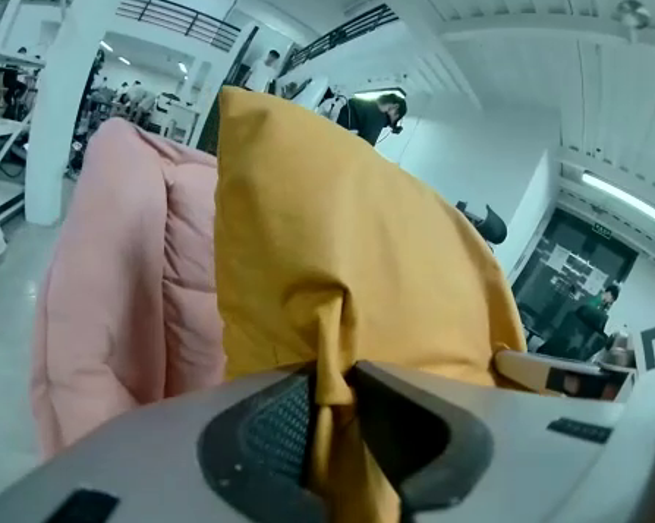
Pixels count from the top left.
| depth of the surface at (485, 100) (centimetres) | 196.4 |
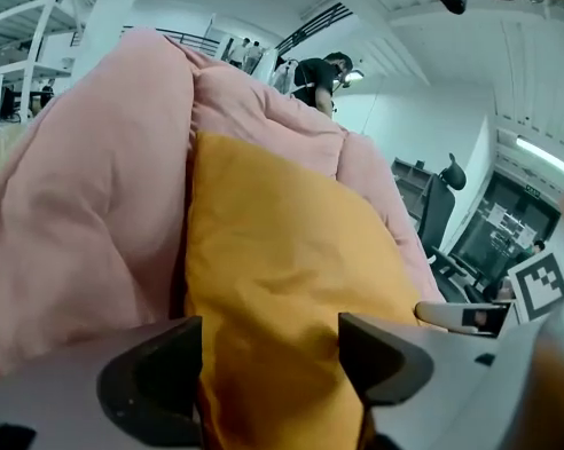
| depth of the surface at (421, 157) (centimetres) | 196.4 |
